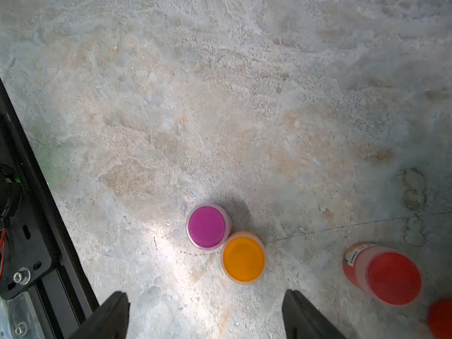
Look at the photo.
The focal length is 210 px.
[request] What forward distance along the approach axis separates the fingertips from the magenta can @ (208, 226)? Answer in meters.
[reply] about 0.065 meters
